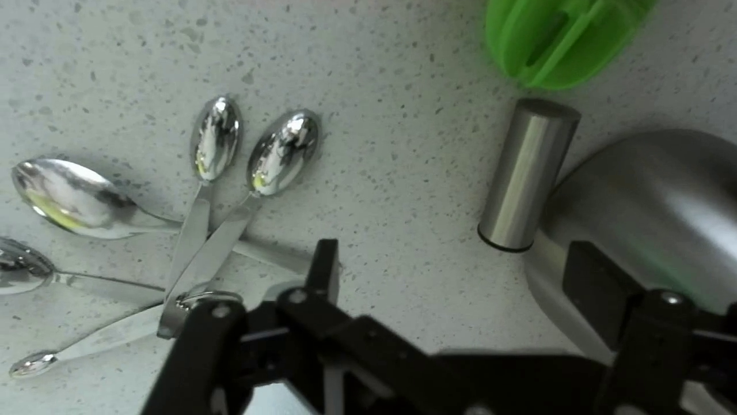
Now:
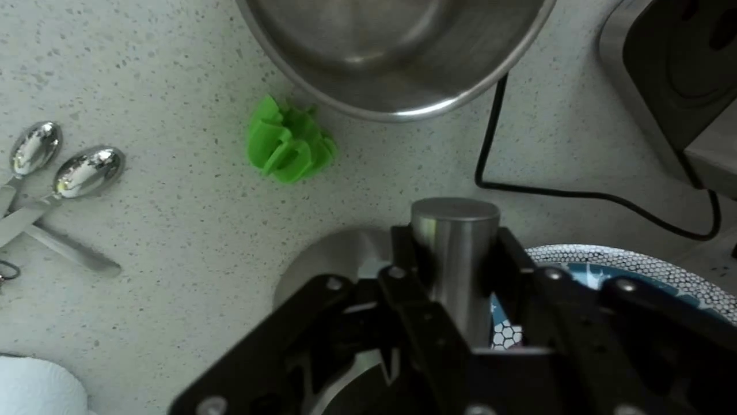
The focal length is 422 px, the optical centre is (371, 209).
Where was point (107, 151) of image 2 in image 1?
[297, 118]
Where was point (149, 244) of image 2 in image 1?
[368, 228]
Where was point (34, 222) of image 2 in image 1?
[240, 237]
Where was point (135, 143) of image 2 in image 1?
[328, 95]
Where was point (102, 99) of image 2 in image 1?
[276, 40]
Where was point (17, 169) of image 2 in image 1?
[203, 175]
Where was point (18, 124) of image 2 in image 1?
[186, 113]
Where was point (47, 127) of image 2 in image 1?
[220, 105]
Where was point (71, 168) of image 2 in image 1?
[262, 158]
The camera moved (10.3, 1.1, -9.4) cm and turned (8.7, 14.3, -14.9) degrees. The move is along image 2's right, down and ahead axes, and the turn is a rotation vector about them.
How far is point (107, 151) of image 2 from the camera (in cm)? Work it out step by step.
In image 1: (297, 118)
Lens distortion: small
With the camera's turn undone = (297, 118) rotated by (-8.7, -14.3, 14.9) degrees = (205, 148)
Shift in x = 205 - 107 = 98 px
Pixels from centre = 205 - 371 = -166 px
Depth = (focal length × move right - pixels from centre × move ahead) / shift = (422 × 10.3 - (-166) × (-9.4)) / 98 = (4346.6 - 1560.4) / 98 = 2786.2 / 98 = 28.4 cm
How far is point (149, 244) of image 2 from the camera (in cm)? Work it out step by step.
In image 1: (368, 228)
Lens distortion: small
With the camera's turn undone = (368, 228) rotated by (-8.7, -14.3, 14.9) degrees = (246, 279)
Shift in x = 246 - 149 = 97 px
Pixels from centre = 246 - 371 = -125 px
Depth = (focal length × move right - pixels from centre × move ahead) / shift = (422 × 10.3 - (-125) × (-9.4)) / 97 = (4346.6 - 1175) / 97 = 3171.6 / 97 = 32.7 cm
